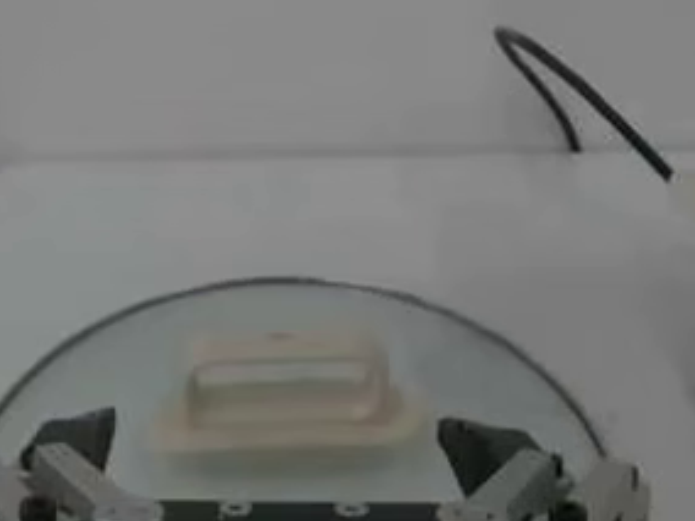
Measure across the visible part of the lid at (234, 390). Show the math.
Physical size ≈ 26.7 cm
Edge pixels: (13, 390), (561, 390)
Size in the image = 561 - 13 = 548 px
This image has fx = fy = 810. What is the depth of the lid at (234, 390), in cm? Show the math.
Depth = focal length · physical size / size in the image = 810 · 26.7 / 548 = 39.5 cm
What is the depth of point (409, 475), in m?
0.334
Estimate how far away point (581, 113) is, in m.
0.606
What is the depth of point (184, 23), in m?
0.583
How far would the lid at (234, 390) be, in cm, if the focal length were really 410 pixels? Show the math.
Depth = focal length · physical size / size in the image = 410 · 26.7 / 548 = 20.0 cm
